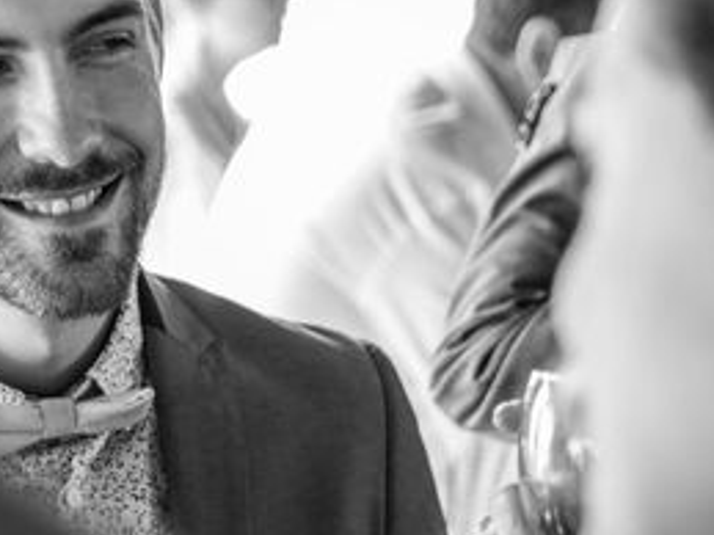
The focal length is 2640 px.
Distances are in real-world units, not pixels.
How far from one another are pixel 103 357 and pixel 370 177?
1821 millimetres

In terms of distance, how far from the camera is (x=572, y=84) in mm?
2675

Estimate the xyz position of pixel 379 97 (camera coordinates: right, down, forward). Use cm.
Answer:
(3, -24, 382)

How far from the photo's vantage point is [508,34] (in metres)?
3.49

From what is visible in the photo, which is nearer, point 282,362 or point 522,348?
point 282,362

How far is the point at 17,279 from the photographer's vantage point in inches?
73.3

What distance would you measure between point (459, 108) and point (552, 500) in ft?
6.08

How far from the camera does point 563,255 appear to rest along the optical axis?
2661 millimetres

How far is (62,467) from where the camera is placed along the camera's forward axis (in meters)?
1.86

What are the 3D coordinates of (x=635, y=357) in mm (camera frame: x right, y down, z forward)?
(84, 27, 810)

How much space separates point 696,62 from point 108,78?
115 cm

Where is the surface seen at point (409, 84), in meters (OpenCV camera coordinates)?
(0.07, -0.26, 3.76)

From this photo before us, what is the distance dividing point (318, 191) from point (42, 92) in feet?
6.09

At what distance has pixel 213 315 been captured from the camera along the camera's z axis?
2039 millimetres

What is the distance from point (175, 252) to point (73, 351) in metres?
2.58

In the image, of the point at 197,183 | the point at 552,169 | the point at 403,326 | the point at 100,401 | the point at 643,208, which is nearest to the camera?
the point at 643,208

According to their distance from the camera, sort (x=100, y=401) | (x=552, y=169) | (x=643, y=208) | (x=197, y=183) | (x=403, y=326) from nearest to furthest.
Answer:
(x=643, y=208)
(x=100, y=401)
(x=552, y=169)
(x=403, y=326)
(x=197, y=183)

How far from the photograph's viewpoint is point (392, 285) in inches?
145

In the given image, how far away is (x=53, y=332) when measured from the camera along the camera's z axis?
6.18 feet

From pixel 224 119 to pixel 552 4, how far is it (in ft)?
4.77

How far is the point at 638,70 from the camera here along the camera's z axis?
81cm

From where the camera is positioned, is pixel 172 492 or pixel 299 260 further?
pixel 299 260

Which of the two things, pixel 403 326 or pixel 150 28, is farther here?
pixel 403 326
